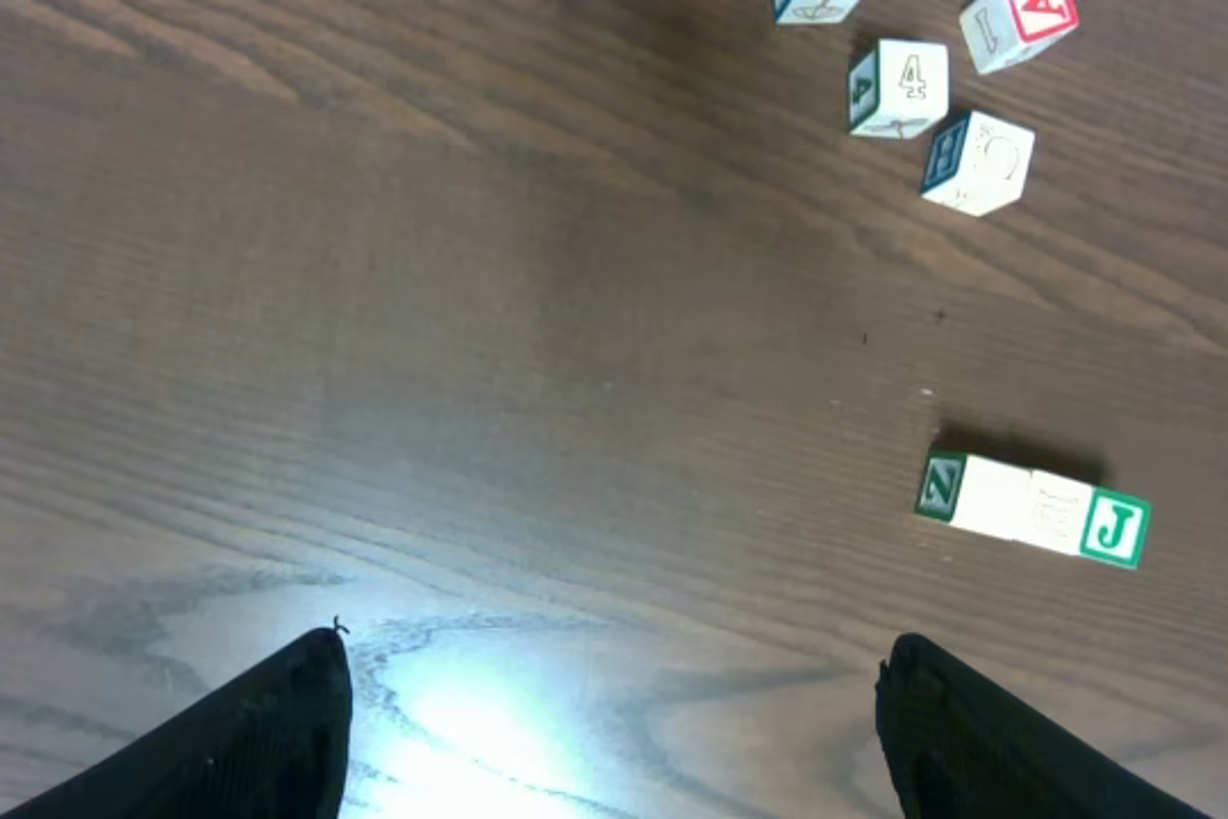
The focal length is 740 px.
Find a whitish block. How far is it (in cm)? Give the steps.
Position in the image: (901, 71)
Edge pixels: (849, 88), (947, 88)
Apparent span = 947 - 849 = 98 px
Actual span ≈ 4.0 cm
Depth = focal length * actual span / apparent span = 740 * 4.0 / 98 = 30.2 cm
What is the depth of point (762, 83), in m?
0.322
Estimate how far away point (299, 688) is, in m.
0.083
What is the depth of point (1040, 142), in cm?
34.2
